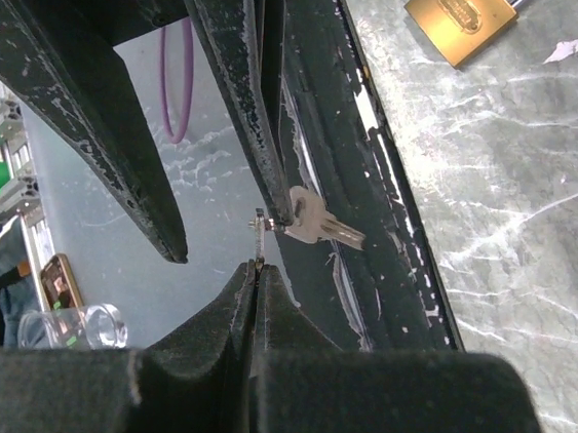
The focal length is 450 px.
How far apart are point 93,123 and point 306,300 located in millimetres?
284

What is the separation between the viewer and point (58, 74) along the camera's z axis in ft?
0.324

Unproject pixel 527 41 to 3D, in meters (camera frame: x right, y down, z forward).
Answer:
(0.144, -0.106, 0.273)

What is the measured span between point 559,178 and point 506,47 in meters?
0.087

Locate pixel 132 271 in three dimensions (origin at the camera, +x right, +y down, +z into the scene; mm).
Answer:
(-182, 64, 512)

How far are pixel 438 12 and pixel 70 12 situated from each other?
9.58 inches

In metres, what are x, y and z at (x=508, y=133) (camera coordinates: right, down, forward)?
(0.137, -0.052, 0.282)

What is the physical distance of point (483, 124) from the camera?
29.0 cm

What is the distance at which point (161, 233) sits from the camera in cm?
12.1

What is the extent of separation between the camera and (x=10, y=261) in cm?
88.0

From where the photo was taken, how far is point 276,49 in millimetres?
143

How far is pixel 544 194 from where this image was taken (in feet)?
0.897

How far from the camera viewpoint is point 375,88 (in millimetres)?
331

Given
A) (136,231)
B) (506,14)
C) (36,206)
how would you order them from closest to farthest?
(506,14) < (136,231) < (36,206)

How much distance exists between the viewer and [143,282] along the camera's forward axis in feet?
1.649

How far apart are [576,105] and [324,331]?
0.764 feet

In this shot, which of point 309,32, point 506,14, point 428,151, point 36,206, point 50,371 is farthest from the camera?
point 36,206

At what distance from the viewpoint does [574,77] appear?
10.26 inches

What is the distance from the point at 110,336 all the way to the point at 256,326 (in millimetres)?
500

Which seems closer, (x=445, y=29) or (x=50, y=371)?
(x=50, y=371)

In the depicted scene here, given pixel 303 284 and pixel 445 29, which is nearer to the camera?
pixel 445 29

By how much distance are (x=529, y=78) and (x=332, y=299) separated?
0.673 ft

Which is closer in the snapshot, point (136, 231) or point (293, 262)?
point (293, 262)
